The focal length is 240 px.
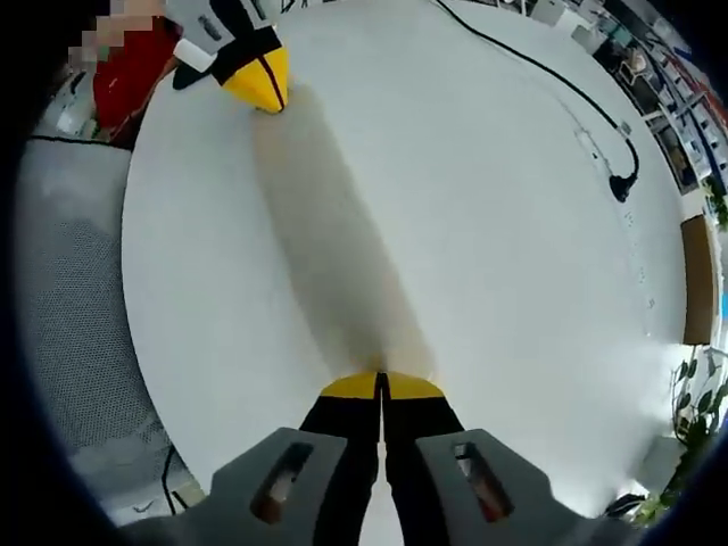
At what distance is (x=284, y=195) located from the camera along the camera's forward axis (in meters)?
0.170

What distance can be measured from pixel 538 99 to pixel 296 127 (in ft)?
0.969

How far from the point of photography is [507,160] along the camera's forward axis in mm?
178

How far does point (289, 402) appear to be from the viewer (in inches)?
5.74

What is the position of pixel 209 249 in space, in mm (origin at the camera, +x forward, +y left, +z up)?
(162, 135, 14)

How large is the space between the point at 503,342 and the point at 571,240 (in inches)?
4.73

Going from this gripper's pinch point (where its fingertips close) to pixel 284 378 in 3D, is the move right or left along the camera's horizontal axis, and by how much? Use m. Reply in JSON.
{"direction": "left", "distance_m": 0.075}

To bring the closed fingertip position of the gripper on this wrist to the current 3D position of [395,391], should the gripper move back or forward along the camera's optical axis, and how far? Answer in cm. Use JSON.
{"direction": "back", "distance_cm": 3.8}

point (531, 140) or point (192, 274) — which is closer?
point (192, 274)

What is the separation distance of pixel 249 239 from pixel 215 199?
5.8 cm

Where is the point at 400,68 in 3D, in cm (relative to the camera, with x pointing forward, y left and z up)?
(19.5, -2.8, 21.4)

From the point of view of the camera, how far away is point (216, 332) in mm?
152

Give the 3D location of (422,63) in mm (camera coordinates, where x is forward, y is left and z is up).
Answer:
(198, -54, 233)

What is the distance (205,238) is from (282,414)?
0.503 feet

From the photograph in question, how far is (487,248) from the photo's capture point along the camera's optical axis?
0.165 m

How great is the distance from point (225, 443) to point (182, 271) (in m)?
0.156

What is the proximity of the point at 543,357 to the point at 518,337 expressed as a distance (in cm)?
3.5

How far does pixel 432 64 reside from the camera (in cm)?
19.9

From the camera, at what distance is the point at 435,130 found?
7.13 inches

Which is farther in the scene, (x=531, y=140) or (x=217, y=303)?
(x=531, y=140)

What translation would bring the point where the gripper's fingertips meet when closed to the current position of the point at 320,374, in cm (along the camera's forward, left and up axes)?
(2.2, 4.9, -1.9)

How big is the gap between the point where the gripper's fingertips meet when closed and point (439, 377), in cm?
4.5

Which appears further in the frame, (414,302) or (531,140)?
(531,140)

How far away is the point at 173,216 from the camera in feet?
0.550

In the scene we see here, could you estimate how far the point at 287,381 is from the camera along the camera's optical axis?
0.148 metres
